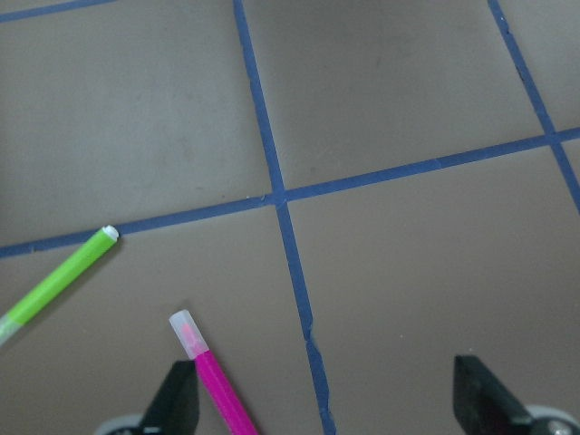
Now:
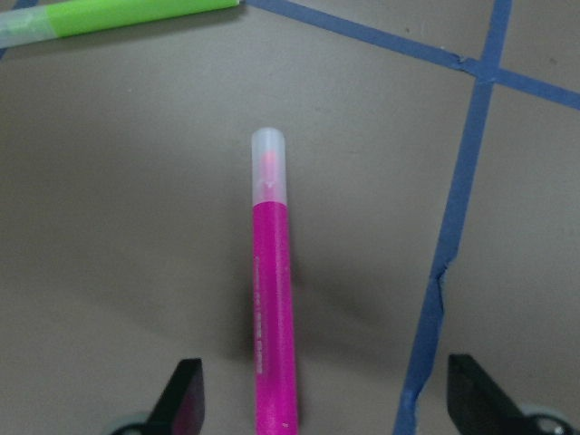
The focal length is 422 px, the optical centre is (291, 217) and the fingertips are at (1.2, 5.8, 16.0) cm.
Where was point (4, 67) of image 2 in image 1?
out of view
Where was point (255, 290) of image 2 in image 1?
[219, 412]
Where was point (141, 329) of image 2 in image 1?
out of view
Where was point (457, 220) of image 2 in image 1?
[304, 299]
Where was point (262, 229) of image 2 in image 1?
[203, 374]
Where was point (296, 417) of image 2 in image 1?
out of view
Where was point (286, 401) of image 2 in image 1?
out of view
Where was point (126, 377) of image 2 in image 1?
out of view
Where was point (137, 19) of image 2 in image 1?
[62, 287]
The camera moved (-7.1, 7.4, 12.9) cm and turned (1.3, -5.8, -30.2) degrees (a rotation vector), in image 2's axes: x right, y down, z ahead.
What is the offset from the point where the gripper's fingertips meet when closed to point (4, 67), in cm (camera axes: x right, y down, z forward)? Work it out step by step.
Same point in image 1: out of view, so can't triangulate
Depth ≈ 20.9 cm
Right of the camera ≈ -14.4 cm
Down from the camera ≈ -7.5 cm
Offset = (right, down, depth) - fingertips = (-14.4, -7.5, 20.9) - (1.2, 5.8, 16.0) = (-15.6, -13.3, 4.9) cm
Is that point where the fingertips would close? no
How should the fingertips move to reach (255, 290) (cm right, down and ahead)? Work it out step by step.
Same point in image 1: (219, 412)
Lens distortion: small
With the camera's turn undone = (219, 412) rotated by (-1.3, 5.8, 30.2) degrees = (171, 367)
Parallax in x = 171 - 255 = -84 px
Pixels from centre = 171 - 291 = -120 px
Depth = (focal length × move right - pixels from centre × move ahead) / parallax = (422 × (-7.1) - (-120) × 12.9) / (-84) = (-2996.2 - (-1548)) / (-84) = -1448.2 / (-84) = 17.2 cm
Right of the camera = (x - centre x) × depth / focal length = (255 - 291) × 17.2 / 422 = -1.5 cm
Down from the camera = (y - centre y) × depth / focal length = (290 - 217) × 17.2 / 422 = 3.0 cm
Offset = (right, down, depth) - fingertips = (-1.5, 3.0, 17.2) - (1.2, 5.8, 16.0) = (-2.7, -2.8, 1.2) cm
Is that point where the fingertips would close? no
